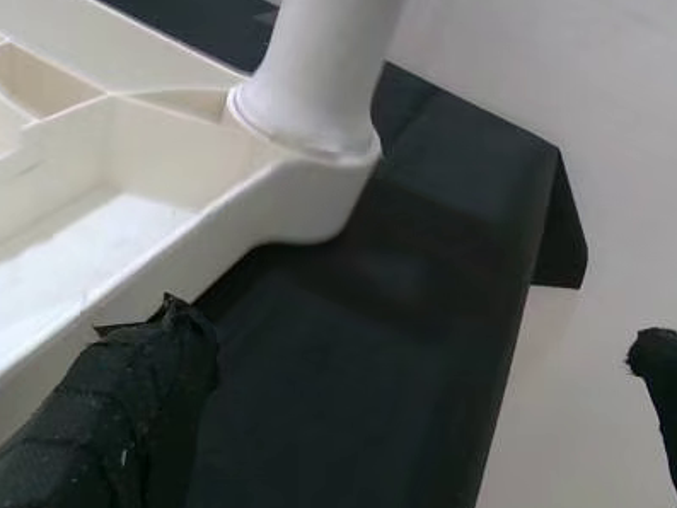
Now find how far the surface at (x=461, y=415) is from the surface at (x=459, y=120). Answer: Around 26.9 centimetres, point to point.
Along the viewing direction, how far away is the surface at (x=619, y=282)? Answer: 51.0 centimetres from the camera.
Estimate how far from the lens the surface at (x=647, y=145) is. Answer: Somewhere near 46.4 centimetres.
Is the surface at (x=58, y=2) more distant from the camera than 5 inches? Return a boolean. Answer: true
